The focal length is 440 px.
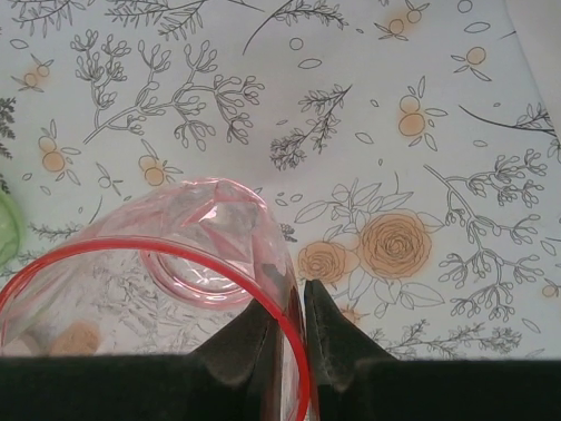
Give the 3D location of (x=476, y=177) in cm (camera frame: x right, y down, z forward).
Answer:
(10.1, -1.7, 22.1)

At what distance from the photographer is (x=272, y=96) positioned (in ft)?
0.73

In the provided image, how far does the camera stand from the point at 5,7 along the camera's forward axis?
0.23 metres

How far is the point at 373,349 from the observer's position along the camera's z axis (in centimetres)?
8.5

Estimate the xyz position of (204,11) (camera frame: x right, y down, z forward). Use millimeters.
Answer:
(-37, -96, 217)

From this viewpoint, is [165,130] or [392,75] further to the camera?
[165,130]

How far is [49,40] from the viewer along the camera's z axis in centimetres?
23.1

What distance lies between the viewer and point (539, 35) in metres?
0.19

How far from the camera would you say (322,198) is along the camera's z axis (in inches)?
9.25

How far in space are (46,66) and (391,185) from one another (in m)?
0.19

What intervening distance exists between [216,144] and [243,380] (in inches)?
7.29

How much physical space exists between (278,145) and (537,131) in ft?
0.42

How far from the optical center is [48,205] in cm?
25.7

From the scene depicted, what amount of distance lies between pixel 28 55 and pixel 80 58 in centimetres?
2.8

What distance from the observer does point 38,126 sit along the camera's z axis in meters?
0.24

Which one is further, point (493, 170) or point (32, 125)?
point (32, 125)

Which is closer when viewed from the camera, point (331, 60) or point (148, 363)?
point (148, 363)

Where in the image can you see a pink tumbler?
(166, 266)
